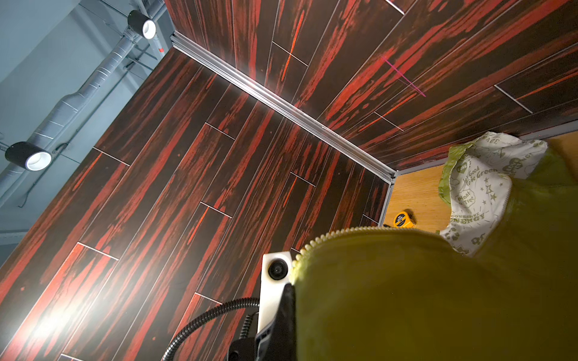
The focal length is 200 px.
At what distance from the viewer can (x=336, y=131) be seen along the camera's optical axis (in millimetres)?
777

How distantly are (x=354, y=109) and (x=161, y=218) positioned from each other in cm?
66.8

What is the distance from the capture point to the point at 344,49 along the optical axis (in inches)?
18.16

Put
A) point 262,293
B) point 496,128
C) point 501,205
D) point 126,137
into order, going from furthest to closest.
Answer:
point 126,137 > point 496,128 > point 501,205 > point 262,293

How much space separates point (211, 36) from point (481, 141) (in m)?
0.81

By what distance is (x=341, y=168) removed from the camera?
0.82m

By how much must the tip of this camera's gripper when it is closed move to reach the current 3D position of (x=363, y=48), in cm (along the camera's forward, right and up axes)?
(34.5, 15.1, 31.5)

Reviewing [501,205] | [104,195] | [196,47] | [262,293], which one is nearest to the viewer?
[262,293]

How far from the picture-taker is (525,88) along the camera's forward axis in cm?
37.6

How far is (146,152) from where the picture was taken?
0.63 metres

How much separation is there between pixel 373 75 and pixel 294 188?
421mm

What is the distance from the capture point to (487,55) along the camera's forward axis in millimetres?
355

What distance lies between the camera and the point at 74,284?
0.53 meters

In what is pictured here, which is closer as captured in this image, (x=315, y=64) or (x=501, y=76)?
(x=501, y=76)

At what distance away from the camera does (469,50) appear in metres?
0.36

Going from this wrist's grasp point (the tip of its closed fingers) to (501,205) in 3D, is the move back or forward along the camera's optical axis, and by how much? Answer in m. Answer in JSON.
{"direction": "forward", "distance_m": 0.280}

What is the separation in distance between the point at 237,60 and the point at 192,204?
0.47m

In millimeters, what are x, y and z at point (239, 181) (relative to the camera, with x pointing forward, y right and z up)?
(696, -188, -11)

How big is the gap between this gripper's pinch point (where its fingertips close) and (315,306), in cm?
2.2

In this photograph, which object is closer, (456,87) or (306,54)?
(456,87)

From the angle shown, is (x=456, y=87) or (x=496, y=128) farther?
(x=496, y=128)

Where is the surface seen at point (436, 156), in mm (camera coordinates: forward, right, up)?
(651, 458, 65)

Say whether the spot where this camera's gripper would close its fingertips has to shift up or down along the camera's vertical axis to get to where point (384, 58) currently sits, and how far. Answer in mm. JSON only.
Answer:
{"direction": "up", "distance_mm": 294}

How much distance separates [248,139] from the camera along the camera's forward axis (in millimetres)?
729

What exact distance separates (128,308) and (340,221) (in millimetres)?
701

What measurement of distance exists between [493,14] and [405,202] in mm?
496

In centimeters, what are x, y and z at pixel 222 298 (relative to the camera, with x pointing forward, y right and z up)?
(62.4, -22.2, -35.1)
